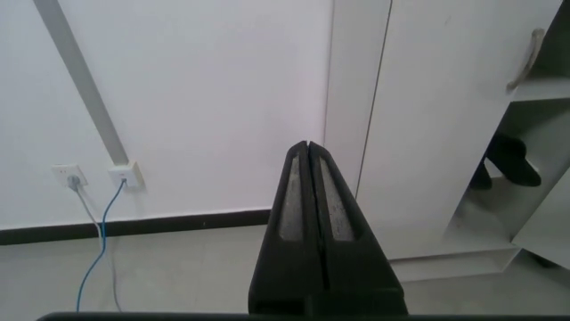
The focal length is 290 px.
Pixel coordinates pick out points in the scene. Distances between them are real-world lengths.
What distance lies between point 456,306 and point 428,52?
84.1 centimetres

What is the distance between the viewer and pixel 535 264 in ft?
3.326

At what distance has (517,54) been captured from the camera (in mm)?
500

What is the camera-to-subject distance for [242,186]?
100.2 cm

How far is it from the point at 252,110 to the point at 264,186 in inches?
11.53

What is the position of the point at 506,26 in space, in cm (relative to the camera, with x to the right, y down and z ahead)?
(37.1, -22.8, 46.9)

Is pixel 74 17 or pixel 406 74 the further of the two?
pixel 74 17

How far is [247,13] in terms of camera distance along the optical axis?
27.36 inches

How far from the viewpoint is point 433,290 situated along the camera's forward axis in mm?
953

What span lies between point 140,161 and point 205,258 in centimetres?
39.0

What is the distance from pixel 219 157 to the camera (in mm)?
919

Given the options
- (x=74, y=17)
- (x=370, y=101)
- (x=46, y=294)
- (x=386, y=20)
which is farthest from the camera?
(x=46, y=294)

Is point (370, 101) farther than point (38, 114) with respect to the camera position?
No

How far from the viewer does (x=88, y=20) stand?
667 millimetres

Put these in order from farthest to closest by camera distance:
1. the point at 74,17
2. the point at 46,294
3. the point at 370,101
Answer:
the point at 46,294 → the point at 74,17 → the point at 370,101

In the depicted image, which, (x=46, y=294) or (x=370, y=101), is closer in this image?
(x=370, y=101)

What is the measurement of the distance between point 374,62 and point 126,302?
3.211 feet

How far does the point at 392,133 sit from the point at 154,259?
880 millimetres

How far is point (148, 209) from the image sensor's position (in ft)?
3.342

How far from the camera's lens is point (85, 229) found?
1023 millimetres

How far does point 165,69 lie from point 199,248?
0.612 metres

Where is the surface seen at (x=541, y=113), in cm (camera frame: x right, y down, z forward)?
(68.7, -13.5, 74.8)

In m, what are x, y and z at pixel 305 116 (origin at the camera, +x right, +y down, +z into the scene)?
(0.069, -0.144, 0.864)
